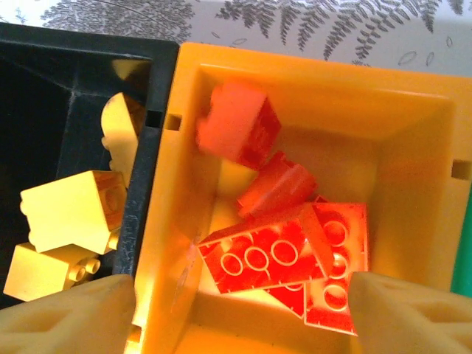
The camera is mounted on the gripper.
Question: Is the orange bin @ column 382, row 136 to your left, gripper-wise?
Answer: nope

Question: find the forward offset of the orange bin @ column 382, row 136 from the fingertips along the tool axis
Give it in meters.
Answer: 0.087 m forward.

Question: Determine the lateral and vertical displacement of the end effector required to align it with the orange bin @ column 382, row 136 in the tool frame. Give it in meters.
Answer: 0.082 m right, then 0.023 m up.

